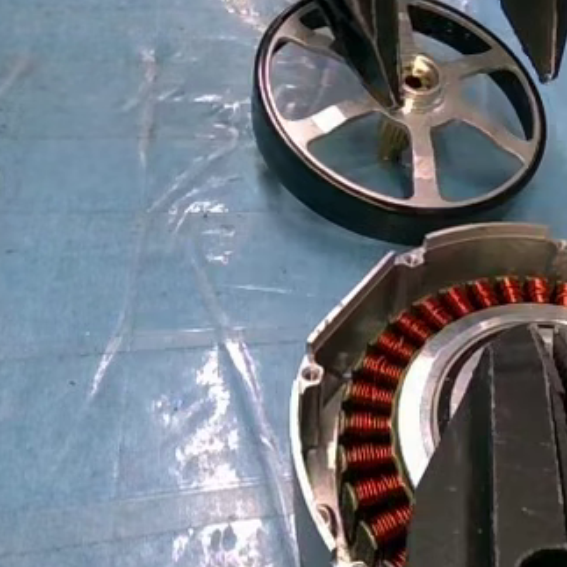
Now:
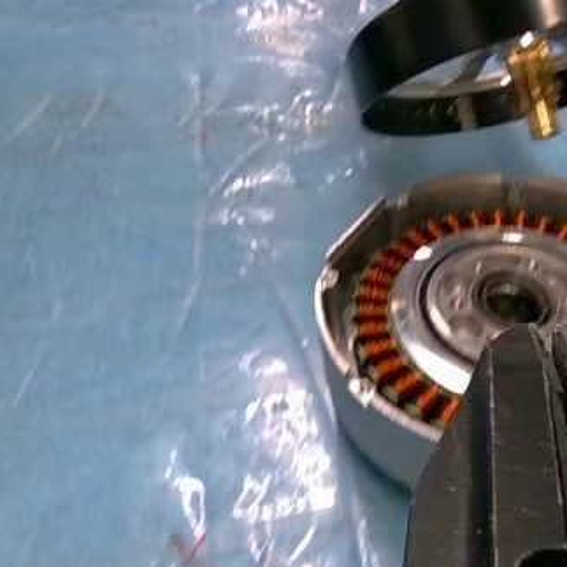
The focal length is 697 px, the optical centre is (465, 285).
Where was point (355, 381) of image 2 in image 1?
[346, 566]
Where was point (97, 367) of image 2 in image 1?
out of view
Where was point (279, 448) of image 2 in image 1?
out of view
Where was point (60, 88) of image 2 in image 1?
out of view
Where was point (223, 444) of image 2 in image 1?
out of view
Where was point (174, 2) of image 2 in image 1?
out of view
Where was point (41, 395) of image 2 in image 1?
out of view
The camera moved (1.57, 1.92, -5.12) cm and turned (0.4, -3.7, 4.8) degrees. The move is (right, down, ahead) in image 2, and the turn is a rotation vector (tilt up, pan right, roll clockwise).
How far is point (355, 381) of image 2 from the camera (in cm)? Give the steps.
In image 1: (346, 566)
Lens distortion: small
Without the rotation = (346, 566) rotated by (-0.4, 3.7, -4.8) degrees = (415, 577)
Shift in y = 577 - 381 = 196 px
Pixels from centre = 577 - 285 = 292 px
Depth = (focal length × move down - pixels from centre × move ahead) / shift = (697 × 1.92 - 292 × (-5.12)) / 196 = (1338.24 - (-1495.04)) / 196 = 2833.28 / 196 = 14.5 cm
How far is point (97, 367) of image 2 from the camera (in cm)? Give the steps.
In image 1: out of view, so can't triangulate
Depth by eye ≈ 18.6 cm
